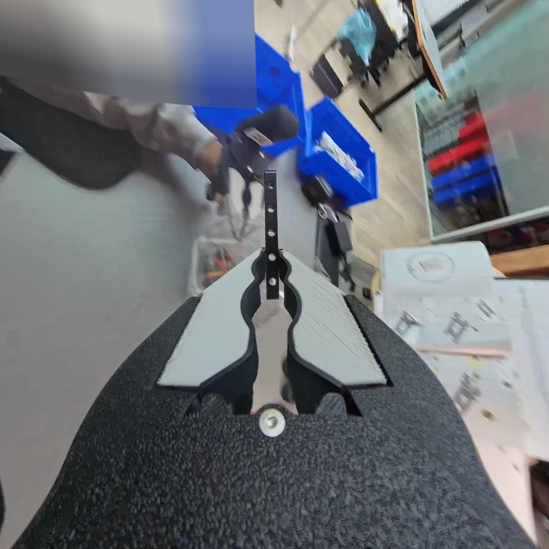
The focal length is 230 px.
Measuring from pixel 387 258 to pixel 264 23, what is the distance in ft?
8.268

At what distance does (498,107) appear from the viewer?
3.620m

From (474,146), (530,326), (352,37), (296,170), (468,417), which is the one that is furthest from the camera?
(474,146)

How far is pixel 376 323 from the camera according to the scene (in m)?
0.083

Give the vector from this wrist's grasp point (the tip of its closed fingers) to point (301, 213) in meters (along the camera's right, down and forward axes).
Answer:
(0.077, -0.157, 0.498)

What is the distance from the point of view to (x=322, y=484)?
43 mm

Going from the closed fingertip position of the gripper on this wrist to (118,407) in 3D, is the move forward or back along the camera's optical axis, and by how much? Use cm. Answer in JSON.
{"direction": "back", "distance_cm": 9.5}

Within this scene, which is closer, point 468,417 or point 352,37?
point 468,417

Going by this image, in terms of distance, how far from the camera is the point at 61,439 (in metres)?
0.276

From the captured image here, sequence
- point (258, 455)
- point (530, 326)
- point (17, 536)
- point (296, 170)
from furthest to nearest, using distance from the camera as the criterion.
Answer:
point (296, 170), point (530, 326), point (17, 536), point (258, 455)

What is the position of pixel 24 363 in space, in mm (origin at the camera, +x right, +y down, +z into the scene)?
(-291, 104, 268)

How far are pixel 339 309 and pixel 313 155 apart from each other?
63.4cm

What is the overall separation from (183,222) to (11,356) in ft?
0.928

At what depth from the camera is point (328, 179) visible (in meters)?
0.707

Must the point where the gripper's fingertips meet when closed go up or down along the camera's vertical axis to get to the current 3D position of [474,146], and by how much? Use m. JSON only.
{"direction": "up", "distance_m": 2.122}

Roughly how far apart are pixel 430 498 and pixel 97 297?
39.5cm

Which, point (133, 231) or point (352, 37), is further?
point (352, 37)

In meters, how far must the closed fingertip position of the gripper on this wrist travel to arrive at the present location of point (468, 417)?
0.452

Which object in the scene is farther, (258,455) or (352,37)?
(352,37)

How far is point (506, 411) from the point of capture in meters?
0.355

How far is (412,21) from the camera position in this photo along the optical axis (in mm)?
2464

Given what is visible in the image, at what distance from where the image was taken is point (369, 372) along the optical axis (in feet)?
0.219

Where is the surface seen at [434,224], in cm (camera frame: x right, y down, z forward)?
(269.5, -84.9, 387.4)

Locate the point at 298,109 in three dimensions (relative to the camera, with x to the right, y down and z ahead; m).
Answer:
(0.062, -0.424, 0.593)

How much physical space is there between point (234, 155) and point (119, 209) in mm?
202

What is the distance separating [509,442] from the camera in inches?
13.61

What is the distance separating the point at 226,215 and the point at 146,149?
223mm
